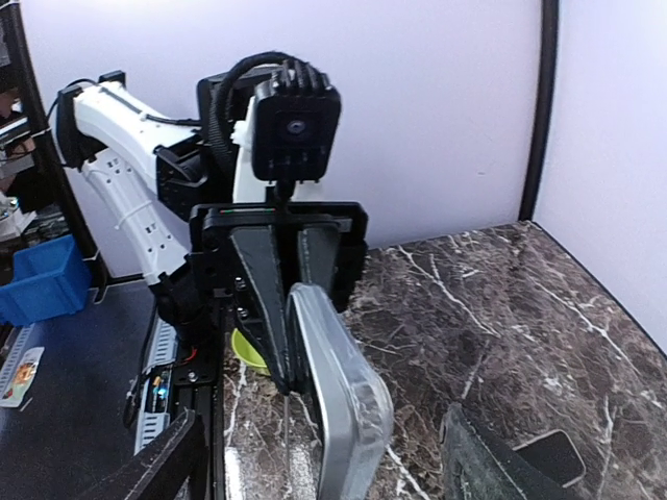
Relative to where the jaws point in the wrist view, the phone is 27.5cm down.
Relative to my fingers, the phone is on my right.
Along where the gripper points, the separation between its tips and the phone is 12.5cm.
